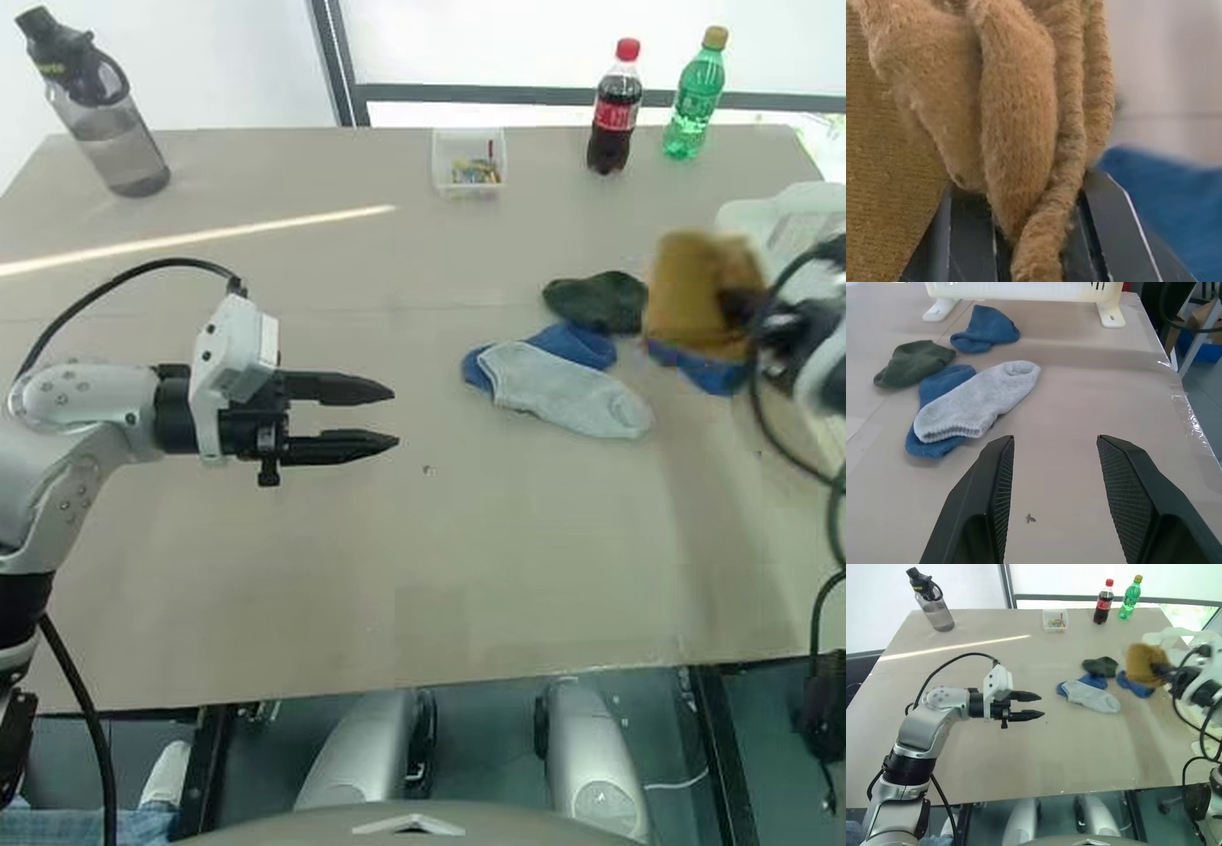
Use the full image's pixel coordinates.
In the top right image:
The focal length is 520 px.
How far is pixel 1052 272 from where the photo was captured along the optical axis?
6.2cm

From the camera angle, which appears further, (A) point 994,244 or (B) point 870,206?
(B) point 870,206

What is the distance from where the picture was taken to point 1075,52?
0.081m

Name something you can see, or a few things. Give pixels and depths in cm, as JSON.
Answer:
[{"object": "mustard sock", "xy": [951, 139], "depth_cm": 7.2}]

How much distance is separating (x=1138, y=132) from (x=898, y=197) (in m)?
0.221

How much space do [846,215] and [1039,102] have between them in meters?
0.050

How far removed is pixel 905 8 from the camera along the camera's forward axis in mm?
78

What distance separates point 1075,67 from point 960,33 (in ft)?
0.060

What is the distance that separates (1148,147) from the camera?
0.960ft

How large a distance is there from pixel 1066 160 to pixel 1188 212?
0.178 m

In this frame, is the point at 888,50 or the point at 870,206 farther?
the point at 870,206

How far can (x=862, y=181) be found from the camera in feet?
0.324

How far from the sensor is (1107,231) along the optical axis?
6.7 cm

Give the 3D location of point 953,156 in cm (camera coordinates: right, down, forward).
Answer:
(-1.1, 0.2, 7.2)

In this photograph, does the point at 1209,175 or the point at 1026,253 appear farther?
the point at 1209,175

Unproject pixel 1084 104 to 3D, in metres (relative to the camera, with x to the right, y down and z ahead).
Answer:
(0.008, -0.006, 0.083)

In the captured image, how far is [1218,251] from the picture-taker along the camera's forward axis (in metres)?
0.216

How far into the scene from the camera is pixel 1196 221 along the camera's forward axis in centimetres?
23.2
